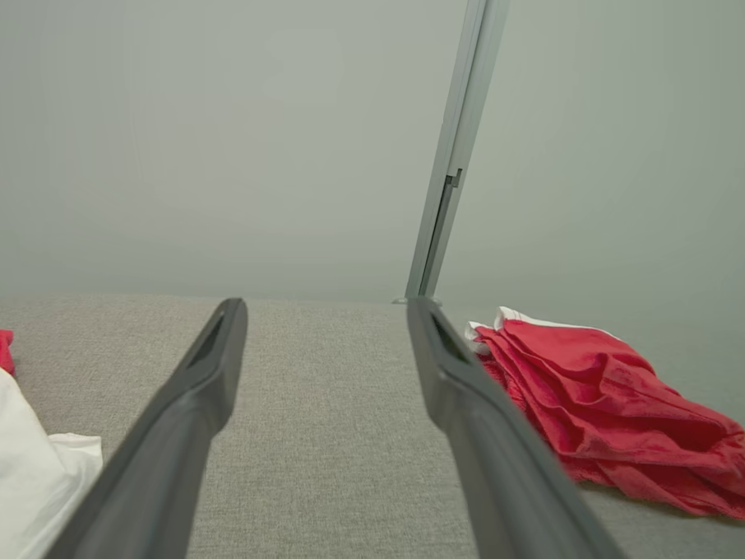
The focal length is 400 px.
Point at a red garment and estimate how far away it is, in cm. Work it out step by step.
Pixel: (637, 440)
Opposite edges: (584, 480), (657, 377)
Span in the image = √((657 - 584)² + (480 - 377)²) = 126 px
Actual span ≈ 8.0 cm
Depth = focal length · actual span / span in the image = 400 · 8.0 / 126 = 25.4 cm
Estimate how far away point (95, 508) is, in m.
0.054
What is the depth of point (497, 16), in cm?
62.4
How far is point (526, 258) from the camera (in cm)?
81.4
